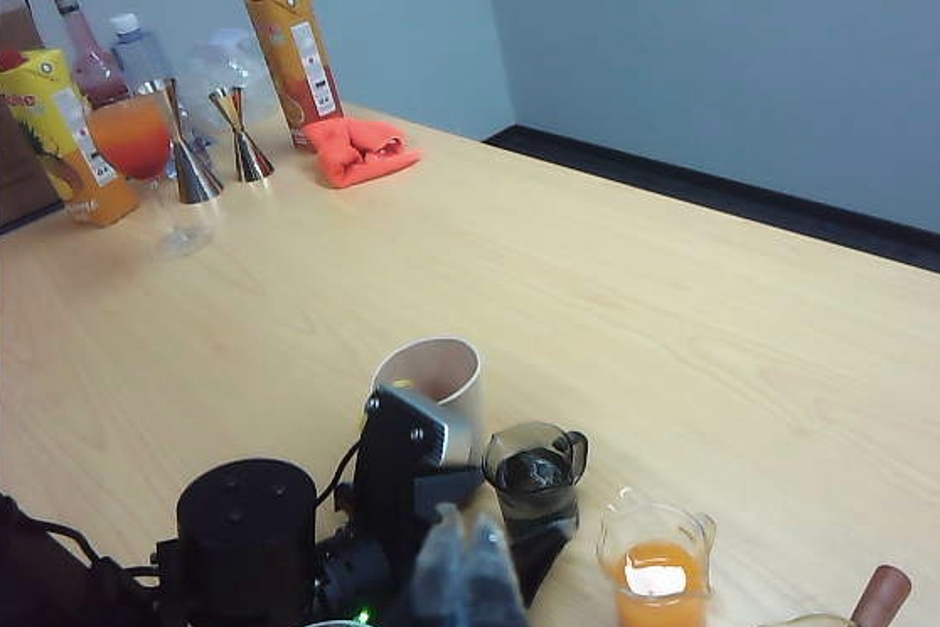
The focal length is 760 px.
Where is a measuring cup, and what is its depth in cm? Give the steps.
Position in the image: (656, 545)
Edges: (600, 564), (708, 573)
Size in pixels = sqrt((708 - 600)**2 + (573 - 564)**2) = 108 px
Actual size ~ 6.0 cm
Distance from the camera = focal length * actual size / size in pixels = 760 * 6.0 / 108 = 42.2 cm
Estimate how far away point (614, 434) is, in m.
0.57
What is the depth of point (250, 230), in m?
0.95
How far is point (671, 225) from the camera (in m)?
0.80
